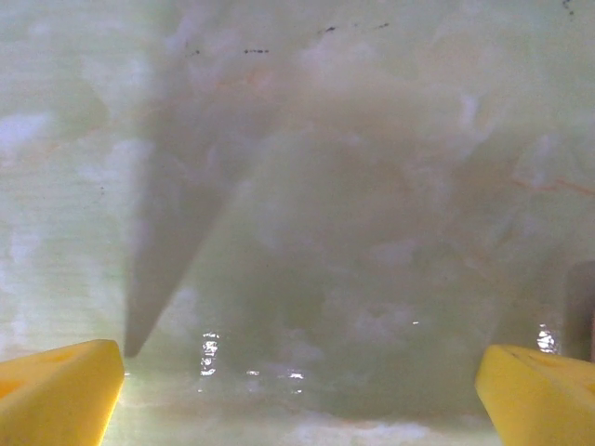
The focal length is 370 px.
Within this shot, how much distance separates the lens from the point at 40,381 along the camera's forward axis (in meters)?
0.068

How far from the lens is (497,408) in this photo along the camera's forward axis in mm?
85

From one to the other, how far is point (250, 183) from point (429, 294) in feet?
0.168

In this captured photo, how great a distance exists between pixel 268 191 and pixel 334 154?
0.018 meters

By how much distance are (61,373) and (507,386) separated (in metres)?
0.094

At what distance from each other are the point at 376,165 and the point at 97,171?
6.7 cm

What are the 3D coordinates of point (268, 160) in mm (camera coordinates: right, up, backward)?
(-7, 15, -86)

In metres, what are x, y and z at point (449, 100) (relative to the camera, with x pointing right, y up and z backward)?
(0.034, 0.027, -0.082)

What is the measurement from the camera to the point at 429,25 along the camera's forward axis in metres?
0.079

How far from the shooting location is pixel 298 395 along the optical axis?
9.5 centimetres

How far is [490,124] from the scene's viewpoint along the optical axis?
82 mm

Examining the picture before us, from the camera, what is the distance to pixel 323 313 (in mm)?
91

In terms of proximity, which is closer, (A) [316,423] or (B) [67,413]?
(B) [67,413]

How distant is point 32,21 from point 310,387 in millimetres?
110

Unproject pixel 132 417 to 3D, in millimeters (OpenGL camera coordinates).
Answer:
(-45, -53, -99)

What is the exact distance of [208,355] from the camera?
0.311 feet

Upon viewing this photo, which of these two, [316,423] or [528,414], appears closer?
[528,414]

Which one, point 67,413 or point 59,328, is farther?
point 59,328

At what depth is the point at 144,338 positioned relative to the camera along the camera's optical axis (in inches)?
3.74

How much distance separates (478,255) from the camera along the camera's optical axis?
8.7 centimetres

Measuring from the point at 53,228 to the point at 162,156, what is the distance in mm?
34
